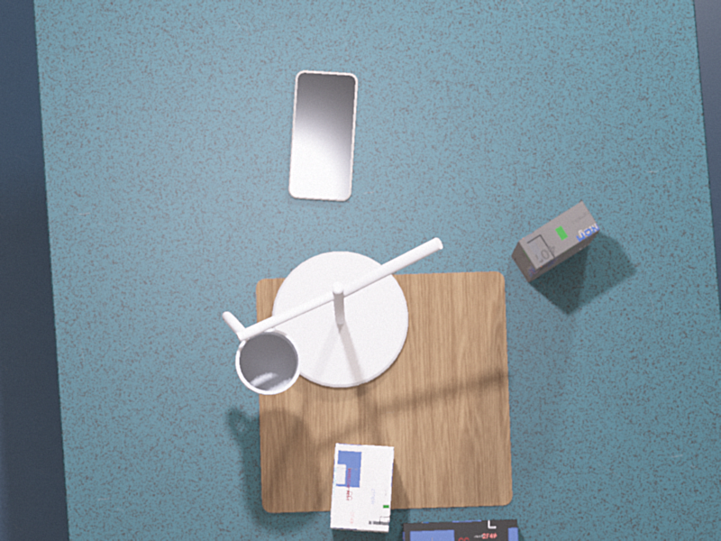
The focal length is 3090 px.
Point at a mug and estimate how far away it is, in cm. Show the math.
Position in the image: (266, 359)
Opposite edges: (256, 335), (281, 390)
Apparent span = sqrt((281 - 256)**2 + (390 - 335)**2) = 60 px
Physical span ~ 6.6 cm
Distance = focal length * physical span / apparent span = 3090 * 6.6 / 60 = 339.9 cm
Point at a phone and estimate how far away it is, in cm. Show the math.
Position in the image: (323, 135)
Opposite edges: (319, 199), (327, 72)
Apparent span = sqrt((327 - 319)**2 + (199 - 72)**2) = 127 px
Physical span ~ 15.2 cm
Distance = focal length * physical span / apparent span = 3090 * 15.2 / 127 = 369.8 cm
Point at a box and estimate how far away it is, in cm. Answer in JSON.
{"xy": [555, 242], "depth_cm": 348.4}
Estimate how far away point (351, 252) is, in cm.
364.2
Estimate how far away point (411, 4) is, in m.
3.68
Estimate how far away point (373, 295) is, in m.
3.63
